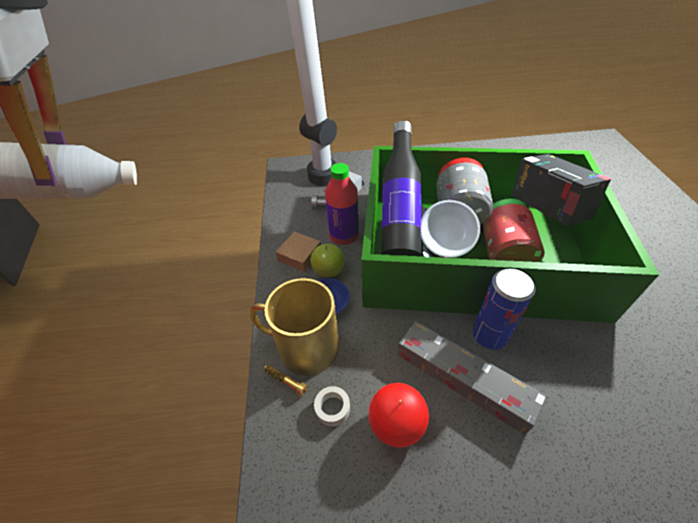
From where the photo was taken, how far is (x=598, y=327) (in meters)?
0.591

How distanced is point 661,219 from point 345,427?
0.733 meters

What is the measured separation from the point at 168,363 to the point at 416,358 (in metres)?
1.016

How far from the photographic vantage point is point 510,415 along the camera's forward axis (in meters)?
0.481

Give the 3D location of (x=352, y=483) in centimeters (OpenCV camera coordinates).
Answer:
(0.5, 27.2, 46.2)

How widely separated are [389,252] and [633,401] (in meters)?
0.389

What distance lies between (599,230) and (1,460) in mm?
1599

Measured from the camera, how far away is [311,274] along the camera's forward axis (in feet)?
2.248

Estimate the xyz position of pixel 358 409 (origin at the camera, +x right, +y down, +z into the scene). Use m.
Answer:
(0.013, 0.204, 0.521)

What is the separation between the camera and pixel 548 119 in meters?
2.190

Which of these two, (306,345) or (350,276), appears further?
(350,276)

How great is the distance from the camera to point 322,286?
1.713ft

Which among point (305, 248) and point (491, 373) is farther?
point (305, 248)

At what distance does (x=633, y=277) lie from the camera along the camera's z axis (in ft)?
1.687

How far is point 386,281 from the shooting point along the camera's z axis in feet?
1.889

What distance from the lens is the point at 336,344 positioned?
0.554 meters

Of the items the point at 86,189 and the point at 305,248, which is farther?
the point at 305,248

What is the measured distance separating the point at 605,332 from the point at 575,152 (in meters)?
0.332

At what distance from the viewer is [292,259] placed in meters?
0.677

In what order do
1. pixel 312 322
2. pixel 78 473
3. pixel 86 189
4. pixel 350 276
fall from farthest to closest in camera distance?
1. pixel 78 473
2. pixel 350 276
3. pixel 312 322
4. pixel 86 189

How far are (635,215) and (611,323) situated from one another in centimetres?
29.5

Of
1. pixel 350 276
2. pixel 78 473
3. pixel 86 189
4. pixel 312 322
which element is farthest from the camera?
pixel 78 473

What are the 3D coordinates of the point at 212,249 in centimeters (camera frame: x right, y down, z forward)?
(-57.7, -5.0, 159.5)
